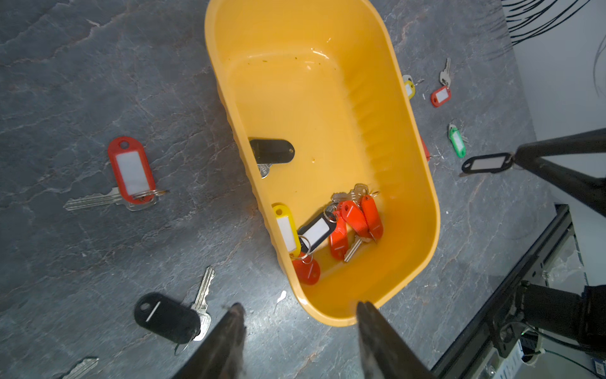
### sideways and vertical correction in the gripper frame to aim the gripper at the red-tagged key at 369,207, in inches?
3.1 in to the right; 1.5 in down.

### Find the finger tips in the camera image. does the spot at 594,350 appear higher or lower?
Lower.

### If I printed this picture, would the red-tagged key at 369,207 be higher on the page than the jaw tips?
Yep.

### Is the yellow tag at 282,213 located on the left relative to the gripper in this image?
Yep.

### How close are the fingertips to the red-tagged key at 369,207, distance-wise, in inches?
6.8 in.

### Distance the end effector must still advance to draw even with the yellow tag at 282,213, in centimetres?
10.7 cm.

